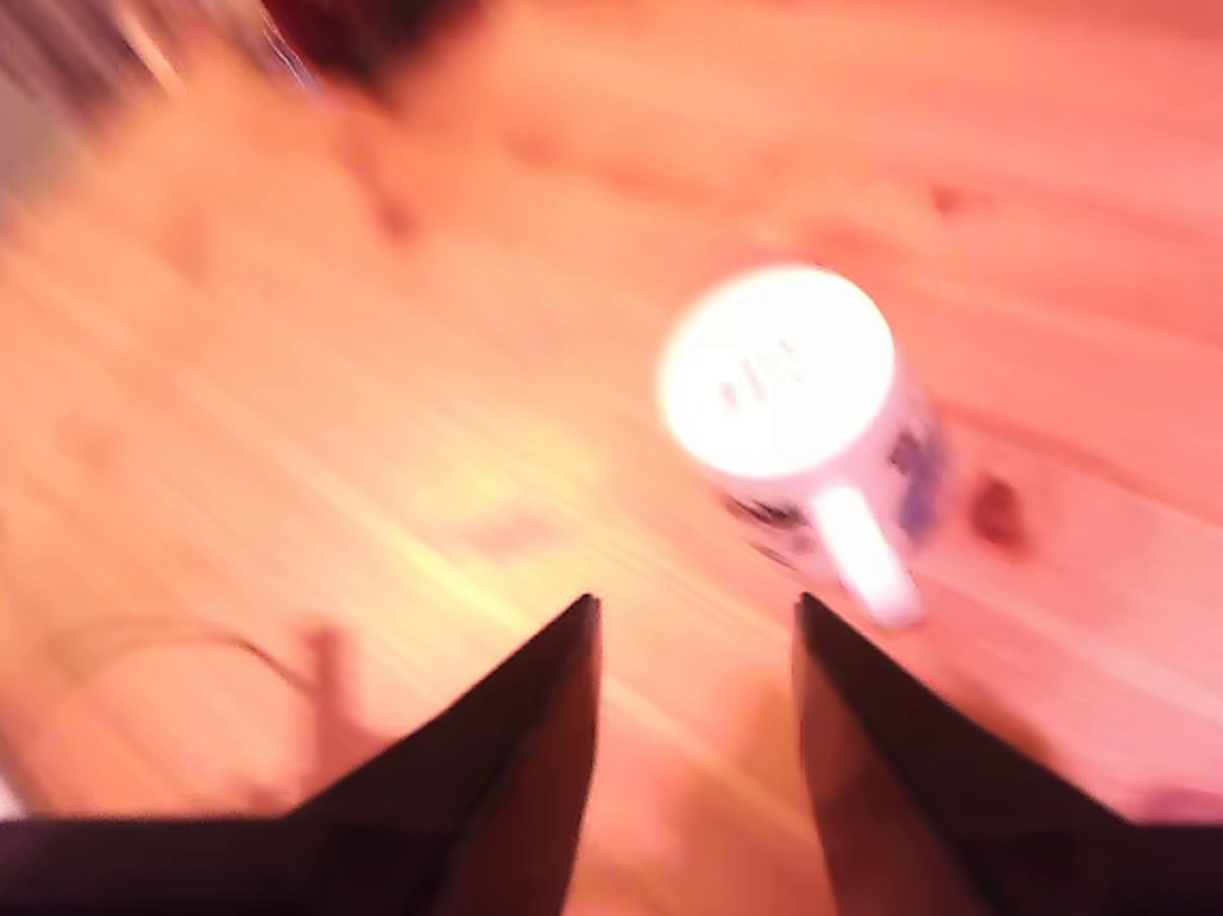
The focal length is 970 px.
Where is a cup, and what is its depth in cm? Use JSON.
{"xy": [797, 395], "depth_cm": 28.9}
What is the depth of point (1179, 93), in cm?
38.7
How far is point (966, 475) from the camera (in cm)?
34.2
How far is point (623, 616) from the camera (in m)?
0.364
